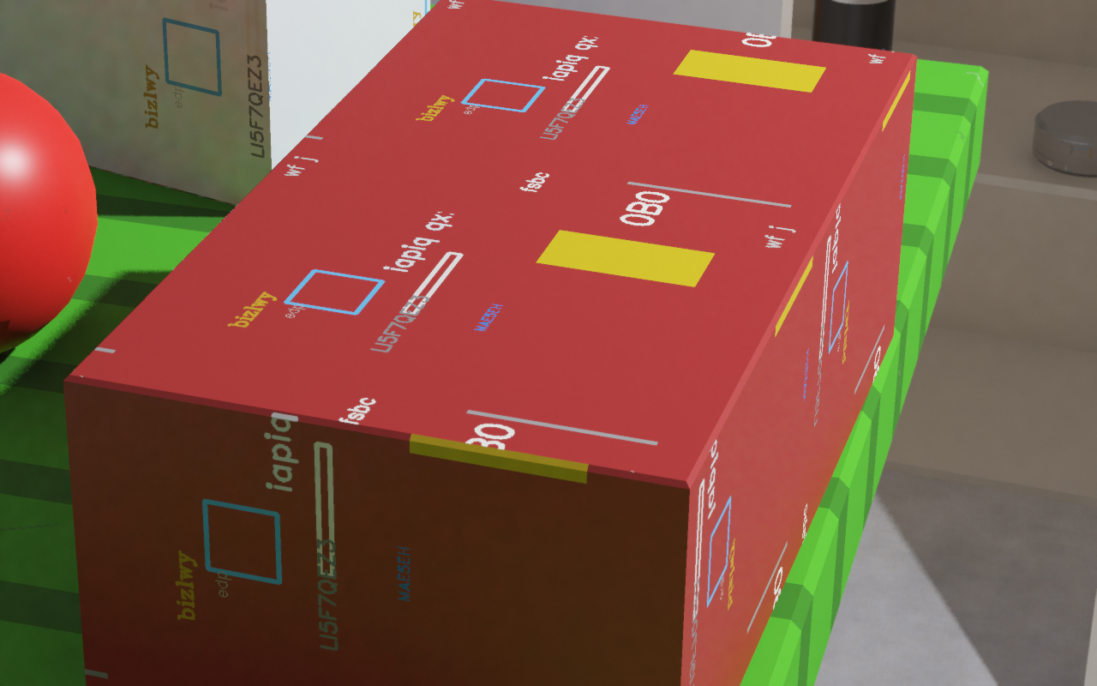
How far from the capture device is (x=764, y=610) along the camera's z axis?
1.547 feet

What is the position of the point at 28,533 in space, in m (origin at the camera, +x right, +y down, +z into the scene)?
(-0.095, 0.035, 0.500)

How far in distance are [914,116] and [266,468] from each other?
0.304 meters

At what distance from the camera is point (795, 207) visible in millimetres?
478

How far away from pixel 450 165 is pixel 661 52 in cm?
6.9

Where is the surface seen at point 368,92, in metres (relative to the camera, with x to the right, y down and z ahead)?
(-0.034, -0.048, 0.521)

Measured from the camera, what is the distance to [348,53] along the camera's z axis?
0.632 m

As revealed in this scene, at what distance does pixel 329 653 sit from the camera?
1.406 ft

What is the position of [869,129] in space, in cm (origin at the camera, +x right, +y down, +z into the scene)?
(6.0, -4.0, 50.9)

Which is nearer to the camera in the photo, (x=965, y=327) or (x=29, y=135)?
(x=29, y=135)

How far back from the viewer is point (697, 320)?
0.440 metres

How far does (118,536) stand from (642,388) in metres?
0.086

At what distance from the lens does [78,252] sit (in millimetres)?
545

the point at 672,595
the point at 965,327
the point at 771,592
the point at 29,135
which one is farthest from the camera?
the point at 965,327

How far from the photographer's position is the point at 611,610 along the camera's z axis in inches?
16.09

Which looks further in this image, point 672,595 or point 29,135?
point 29,135

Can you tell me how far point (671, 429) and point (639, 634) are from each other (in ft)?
0.101

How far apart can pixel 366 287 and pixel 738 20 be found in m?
1.640

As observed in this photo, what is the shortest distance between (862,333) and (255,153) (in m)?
0.157

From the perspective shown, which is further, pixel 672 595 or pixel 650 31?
pixel 650 31

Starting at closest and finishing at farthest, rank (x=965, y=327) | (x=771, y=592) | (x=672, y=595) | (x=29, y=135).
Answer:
1. (x=672, y=595)
2. (x=771, y=592)
3. (x=29, y=135)
4. (x=965, y=327)

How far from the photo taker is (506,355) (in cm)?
42.8

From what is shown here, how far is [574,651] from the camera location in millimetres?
414
